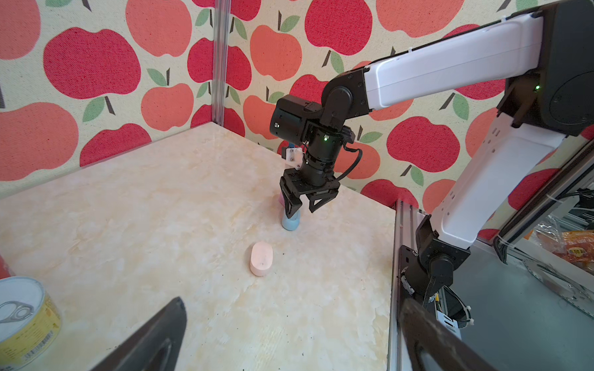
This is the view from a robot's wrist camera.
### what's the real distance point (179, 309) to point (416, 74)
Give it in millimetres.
approx. 304 millimetres

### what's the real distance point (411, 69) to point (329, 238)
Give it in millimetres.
approx. 363 millimetres

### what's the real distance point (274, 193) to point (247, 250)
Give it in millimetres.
approx. 190 millimetres

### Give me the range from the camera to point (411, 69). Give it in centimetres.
approx. 26 centimetres

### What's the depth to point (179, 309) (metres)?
approx. 0.09 metres

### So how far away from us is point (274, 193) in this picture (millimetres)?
approx. 598 millimetres

